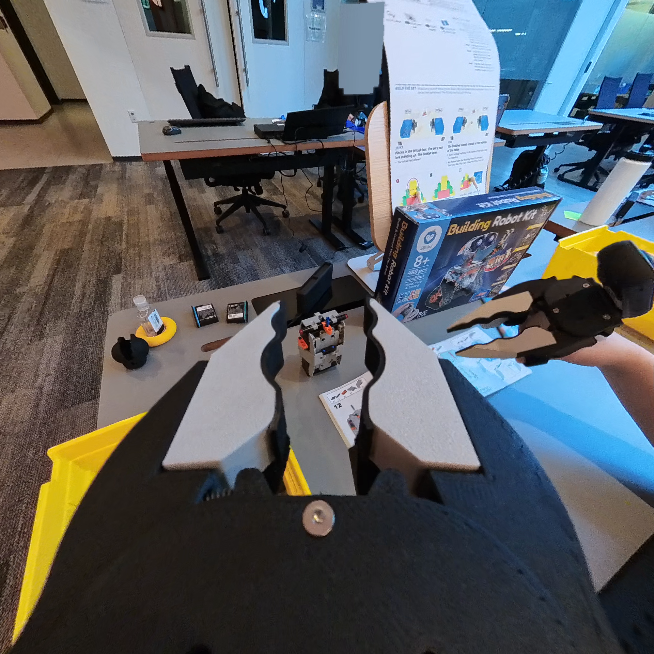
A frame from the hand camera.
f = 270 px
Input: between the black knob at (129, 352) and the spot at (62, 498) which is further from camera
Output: black knob at (129, 352)
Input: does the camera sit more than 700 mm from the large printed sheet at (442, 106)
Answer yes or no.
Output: no
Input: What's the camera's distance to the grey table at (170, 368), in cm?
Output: 46.4
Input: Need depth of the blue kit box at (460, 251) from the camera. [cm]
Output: 47.6
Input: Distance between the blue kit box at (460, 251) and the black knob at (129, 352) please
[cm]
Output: 57.6
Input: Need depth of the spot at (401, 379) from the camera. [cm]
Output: 8.5
